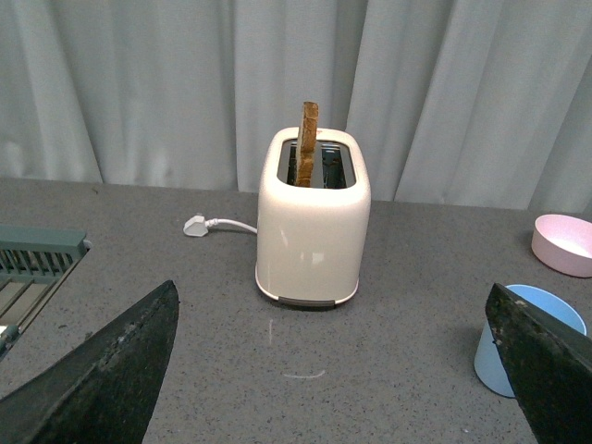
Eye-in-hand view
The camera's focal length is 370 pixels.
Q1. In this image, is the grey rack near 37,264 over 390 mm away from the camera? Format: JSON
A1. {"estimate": true}

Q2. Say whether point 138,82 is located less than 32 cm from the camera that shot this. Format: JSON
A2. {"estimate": false}

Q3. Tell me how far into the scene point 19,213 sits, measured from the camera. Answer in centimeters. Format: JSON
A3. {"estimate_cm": 64.1}

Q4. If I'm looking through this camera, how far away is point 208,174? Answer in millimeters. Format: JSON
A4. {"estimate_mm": 733}

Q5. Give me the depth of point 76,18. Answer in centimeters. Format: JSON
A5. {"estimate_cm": 58.6}

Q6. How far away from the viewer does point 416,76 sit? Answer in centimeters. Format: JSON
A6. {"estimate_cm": 61.6}

